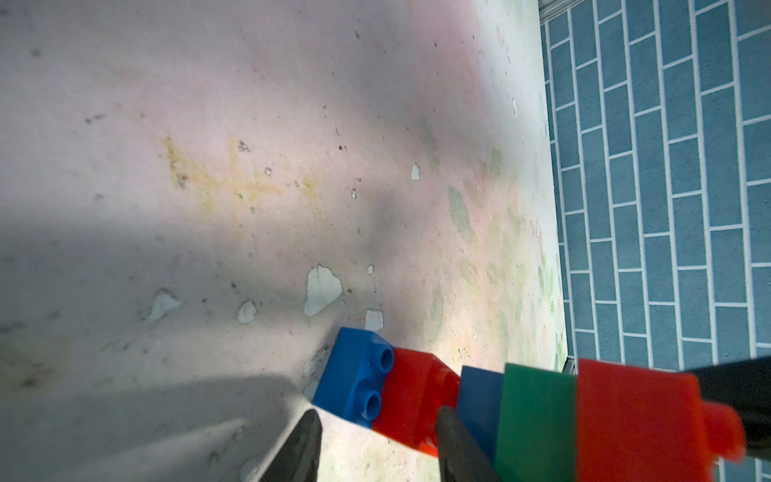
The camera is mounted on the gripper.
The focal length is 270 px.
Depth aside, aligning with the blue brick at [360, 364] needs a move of one centimetre left and one centimetre up.
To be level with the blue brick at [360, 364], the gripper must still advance one centimetre.
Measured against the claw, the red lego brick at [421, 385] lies right.
